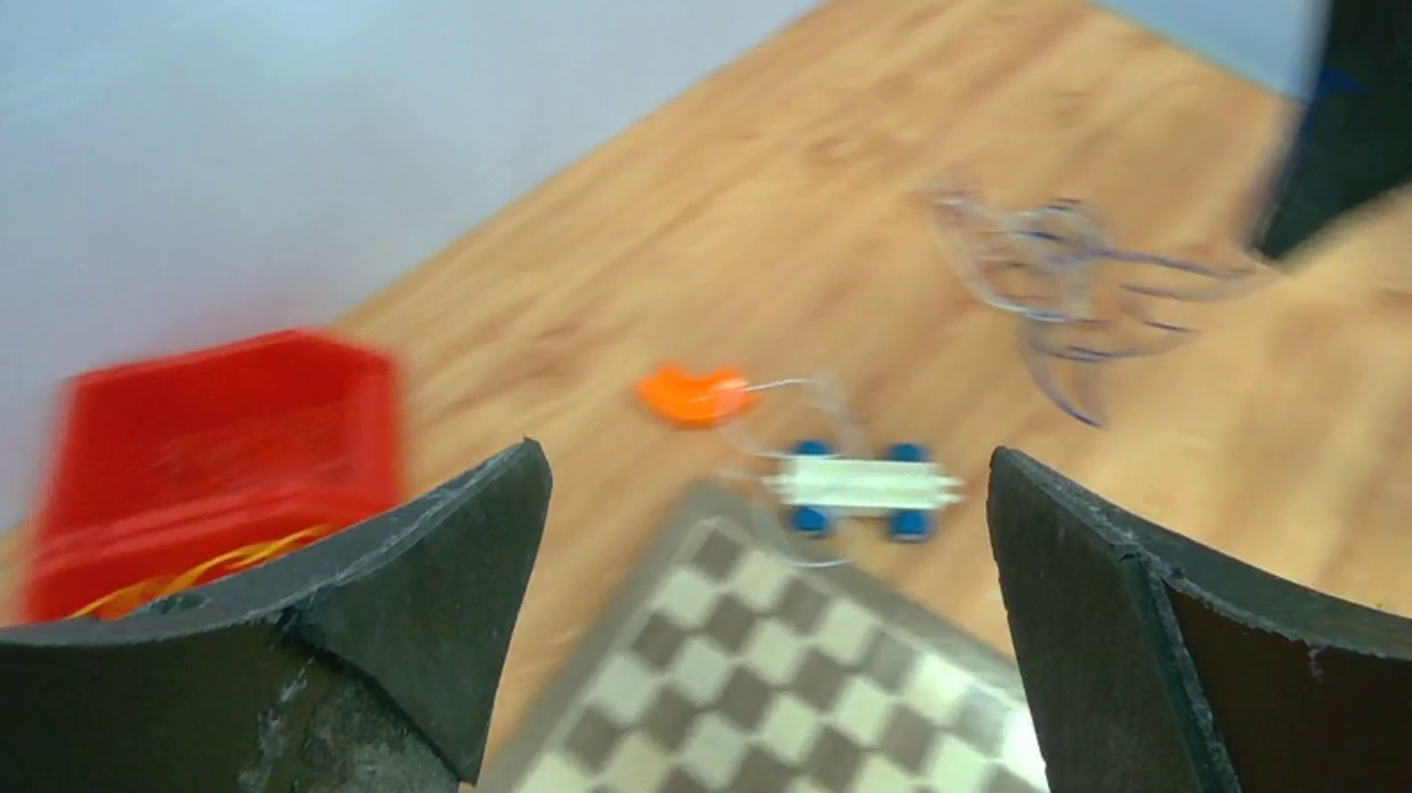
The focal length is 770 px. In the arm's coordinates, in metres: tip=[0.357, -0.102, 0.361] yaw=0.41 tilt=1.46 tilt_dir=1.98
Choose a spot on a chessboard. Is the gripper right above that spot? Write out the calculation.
Chessboard: pixel (763, 678)
Going straight down, the gripper lands at: (784, 720)
Error right in the image ≈ -0.011 m
Error up in the image ≈ 0.022 m
Image right, in the arm's axes = (cos(yaw), sin(yaw)) = (cos(0.41), sin(0.41)) = (0.917, 0.399)
Image up, in the arm's axes = (-sin(yaw), cos(yaw)) = (-0.399, 0.917)
Move = error right · image right + error up · image up = -0.011 · (0.917, 0.399) + 0.022 · (-0.399, 0.917) = (-0.019, 0.016) m
New position = tip + move = (0.357, -0.102) + (-0.019, 0.016) = (0.338, -0.086) m
Distance to move = √((-0.019)² + 0.016²) = 0.025 m
Lined up (within 0.02 m)? 0.025 ≥ 0.02, so no
